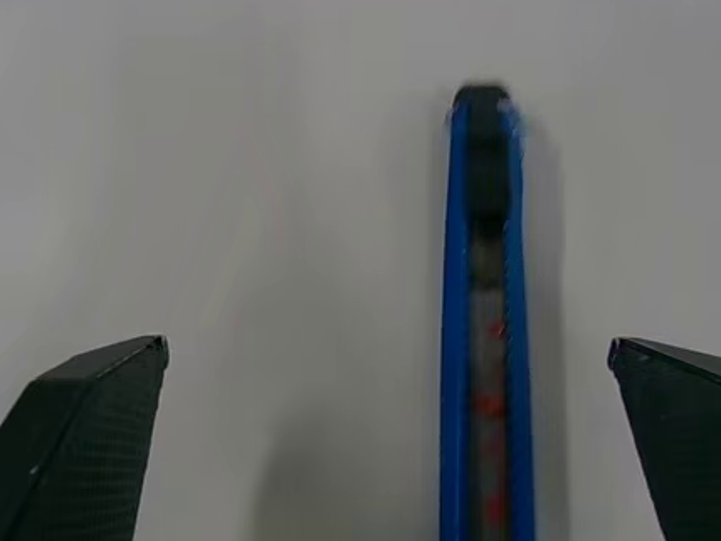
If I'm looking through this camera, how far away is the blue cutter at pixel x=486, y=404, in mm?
I'd estimate 128 millimeters.
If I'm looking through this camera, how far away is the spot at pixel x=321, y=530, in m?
Approximately 0.13 meters.
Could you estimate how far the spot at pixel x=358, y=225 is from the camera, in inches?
The depth is 7 inches.
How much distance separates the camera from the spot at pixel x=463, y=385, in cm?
13 centimeters or so.
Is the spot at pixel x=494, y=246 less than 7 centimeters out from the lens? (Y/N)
N
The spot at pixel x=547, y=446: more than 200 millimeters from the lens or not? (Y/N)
N
